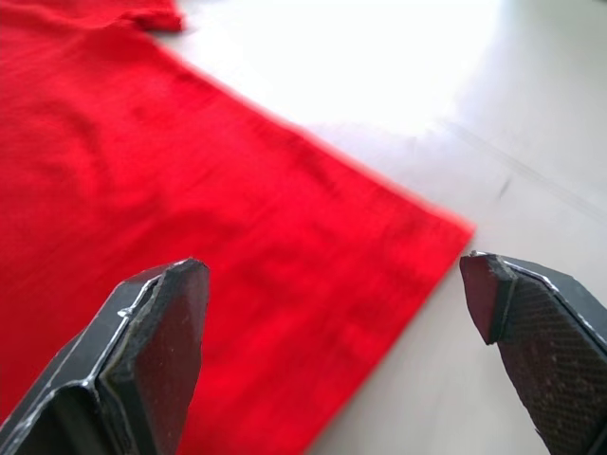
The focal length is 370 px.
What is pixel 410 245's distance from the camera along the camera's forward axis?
0.172 metres

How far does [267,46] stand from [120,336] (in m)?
0.255

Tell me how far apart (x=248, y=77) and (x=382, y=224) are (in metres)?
0.140

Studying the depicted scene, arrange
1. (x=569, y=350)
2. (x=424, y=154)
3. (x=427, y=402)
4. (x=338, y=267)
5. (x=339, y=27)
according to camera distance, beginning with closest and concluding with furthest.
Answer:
(x=569, y=350), (x=427, y=402), (x=338, y=267), (x=424, y=154), (x=339, y=27)

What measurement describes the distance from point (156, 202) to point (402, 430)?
0.469ft

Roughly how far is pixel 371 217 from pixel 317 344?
2.67 inches

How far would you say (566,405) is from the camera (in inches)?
2.54

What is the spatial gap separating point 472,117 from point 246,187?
14.4cm

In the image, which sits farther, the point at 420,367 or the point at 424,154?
the point at 424,154

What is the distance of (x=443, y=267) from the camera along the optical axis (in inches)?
6.46

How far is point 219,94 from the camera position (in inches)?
9.22

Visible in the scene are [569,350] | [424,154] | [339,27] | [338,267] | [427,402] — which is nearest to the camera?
[569,350]

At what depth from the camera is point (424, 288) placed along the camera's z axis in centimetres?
15.8

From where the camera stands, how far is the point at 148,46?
0.265m

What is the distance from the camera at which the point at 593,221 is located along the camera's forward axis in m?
0.179

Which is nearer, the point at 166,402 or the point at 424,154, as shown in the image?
the point at 166,402

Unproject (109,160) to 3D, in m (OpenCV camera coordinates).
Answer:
(-0.103, -0.035, 0.196)

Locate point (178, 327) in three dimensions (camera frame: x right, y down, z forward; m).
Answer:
(-0.025, 0.020, 0.073)

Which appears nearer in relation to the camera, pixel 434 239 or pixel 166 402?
pixel 166 402

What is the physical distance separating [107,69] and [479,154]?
241 mm

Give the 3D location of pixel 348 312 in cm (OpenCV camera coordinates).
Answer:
(1.8, 3.5, 15.4)

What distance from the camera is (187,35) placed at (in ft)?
0.911

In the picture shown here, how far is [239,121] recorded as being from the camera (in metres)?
0.217
